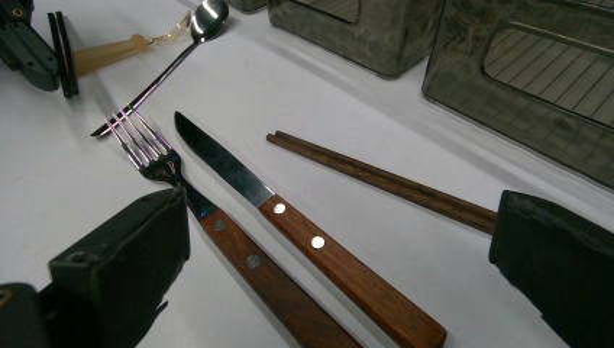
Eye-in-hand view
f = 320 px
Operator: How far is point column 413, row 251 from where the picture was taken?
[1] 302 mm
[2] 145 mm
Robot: [2]
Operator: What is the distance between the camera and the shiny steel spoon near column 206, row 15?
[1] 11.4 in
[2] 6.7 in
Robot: [1]
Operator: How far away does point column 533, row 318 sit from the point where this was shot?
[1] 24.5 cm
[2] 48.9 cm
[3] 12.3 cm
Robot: [3]
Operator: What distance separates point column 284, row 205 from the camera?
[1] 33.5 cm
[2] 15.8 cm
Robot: [2]
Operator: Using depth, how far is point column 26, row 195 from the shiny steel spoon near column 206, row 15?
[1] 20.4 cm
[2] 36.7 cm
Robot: [1]
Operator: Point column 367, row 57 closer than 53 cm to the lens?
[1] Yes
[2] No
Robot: [1]
